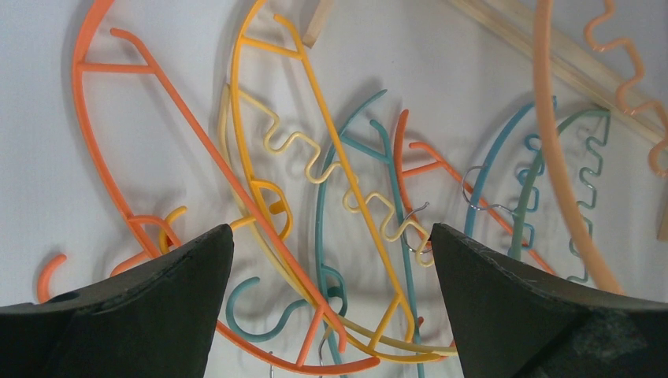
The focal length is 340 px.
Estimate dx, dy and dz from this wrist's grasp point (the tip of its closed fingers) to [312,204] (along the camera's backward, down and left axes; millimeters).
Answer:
(-189, -4, 22)

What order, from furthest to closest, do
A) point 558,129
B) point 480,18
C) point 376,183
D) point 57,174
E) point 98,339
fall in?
point 558,129 → point 480,18 → point 376,183 → point 57,174 → point 98,339

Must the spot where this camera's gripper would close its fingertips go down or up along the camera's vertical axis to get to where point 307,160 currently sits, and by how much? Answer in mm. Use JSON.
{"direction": "up", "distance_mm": 48}

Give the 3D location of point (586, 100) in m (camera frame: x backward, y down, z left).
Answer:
(-0.461, -0.123, -0.345)

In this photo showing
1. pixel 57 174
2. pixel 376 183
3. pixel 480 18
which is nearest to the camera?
pixel 57 174

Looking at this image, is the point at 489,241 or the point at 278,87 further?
the point at 489,241

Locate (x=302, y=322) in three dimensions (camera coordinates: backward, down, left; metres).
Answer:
(-0.336, 0.132, 0.033)

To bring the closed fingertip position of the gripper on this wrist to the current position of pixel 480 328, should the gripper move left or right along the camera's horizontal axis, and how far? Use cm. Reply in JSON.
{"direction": "right", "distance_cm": 4.5}

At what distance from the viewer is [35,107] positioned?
0.877 ft

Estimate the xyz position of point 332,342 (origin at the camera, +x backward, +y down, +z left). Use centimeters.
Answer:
(-33.8, 15.3, 0.4)

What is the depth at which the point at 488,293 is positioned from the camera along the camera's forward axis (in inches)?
3.76

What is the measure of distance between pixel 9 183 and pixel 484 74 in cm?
47.7

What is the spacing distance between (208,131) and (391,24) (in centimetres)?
22.6

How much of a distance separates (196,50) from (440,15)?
0.271 meters

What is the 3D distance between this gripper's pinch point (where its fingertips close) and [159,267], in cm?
7.3

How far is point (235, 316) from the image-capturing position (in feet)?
1.036

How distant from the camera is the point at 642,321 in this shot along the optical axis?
48mm

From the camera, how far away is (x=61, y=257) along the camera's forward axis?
271mm

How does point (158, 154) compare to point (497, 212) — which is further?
point (497, 212)

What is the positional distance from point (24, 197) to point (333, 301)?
279 millimetres

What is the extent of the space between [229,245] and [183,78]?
221 mm

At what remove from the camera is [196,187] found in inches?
12.00

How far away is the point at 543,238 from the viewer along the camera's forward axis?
43.7 cm

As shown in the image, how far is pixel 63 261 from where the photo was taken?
0.893ft

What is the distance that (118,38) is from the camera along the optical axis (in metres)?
0.286

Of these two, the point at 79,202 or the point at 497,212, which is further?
the point at 497,212

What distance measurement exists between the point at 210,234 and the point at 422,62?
332mm
